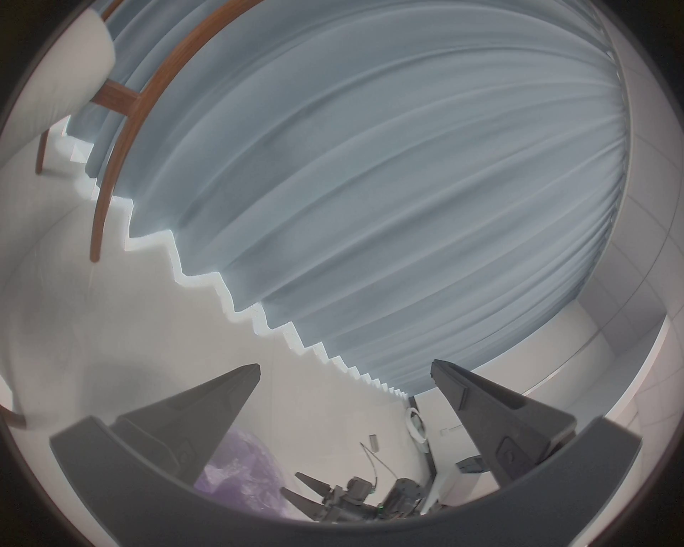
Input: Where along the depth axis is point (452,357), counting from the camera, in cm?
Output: 126.3
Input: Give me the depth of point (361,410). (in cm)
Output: 97.9
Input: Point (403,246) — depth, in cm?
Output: 53.0
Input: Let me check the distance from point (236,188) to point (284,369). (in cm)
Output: 66.2
